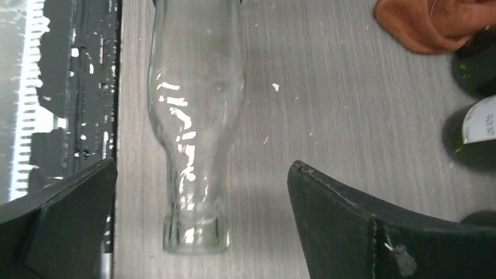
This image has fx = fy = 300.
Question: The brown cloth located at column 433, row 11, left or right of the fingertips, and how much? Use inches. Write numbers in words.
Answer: Ten inches right.

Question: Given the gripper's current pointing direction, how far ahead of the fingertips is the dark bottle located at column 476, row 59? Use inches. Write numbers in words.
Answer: Seven inches.

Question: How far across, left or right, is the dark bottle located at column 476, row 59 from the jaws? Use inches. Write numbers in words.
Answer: Eleven inches right.

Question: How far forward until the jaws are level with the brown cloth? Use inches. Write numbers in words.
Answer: Nine inches.

